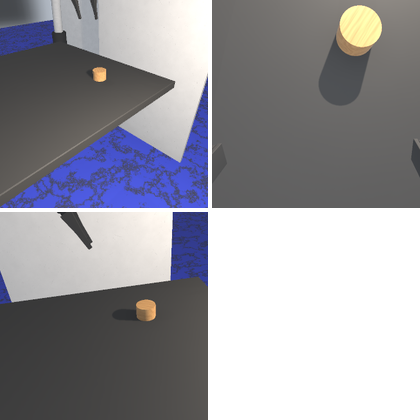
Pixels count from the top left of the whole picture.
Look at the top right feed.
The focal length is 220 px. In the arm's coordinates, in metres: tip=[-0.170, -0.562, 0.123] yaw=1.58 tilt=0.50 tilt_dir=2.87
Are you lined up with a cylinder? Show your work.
Cylinder: pixel (358, 30)
Where the gripper would land: (312, 131)
Offset right in the picture ≈ 0.054 m
Offset up in the picture ≈ 0.116 m
Picture right, in the arm's axes = (cos(yaw), sin(yaw)) = (cos(1.58), sin(1.58)) = (-0.009, 1.000)
Picture up, in the arm's axes = (-sin(yaw), cos(yaw)) = (-1.000, -0.009)
Move = offset right × picture right + offset up × picture up = 0.054 × (-0.009, 1.000) + 0.116 × (-1.000, -0.009) = (-0.116, 0.053) m
Goal = tip + move = (-0.170, -0.562) + (-0.116, 0.053) = (-0.286, -0.509) m
Length of the move = √((-0.116)² + 0.053²) = 0.128 m
Lined up (within 0.02 m)? 0.128 ≥ 0.02, so no
